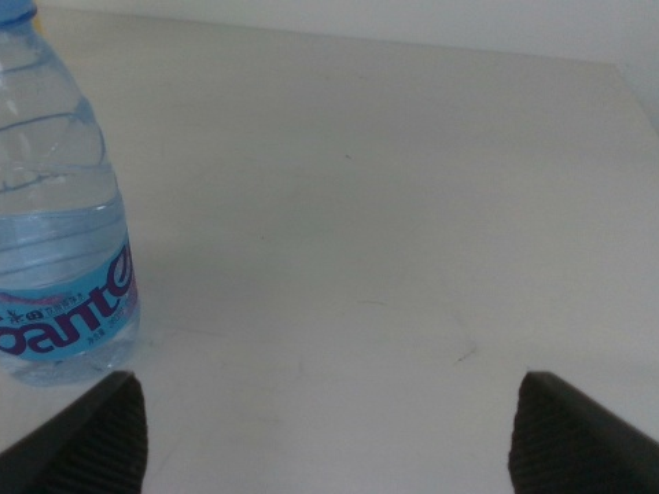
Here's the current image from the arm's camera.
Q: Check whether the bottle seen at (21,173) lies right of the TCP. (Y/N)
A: N
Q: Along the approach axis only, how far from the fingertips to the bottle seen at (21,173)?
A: about 9.8 centimeters
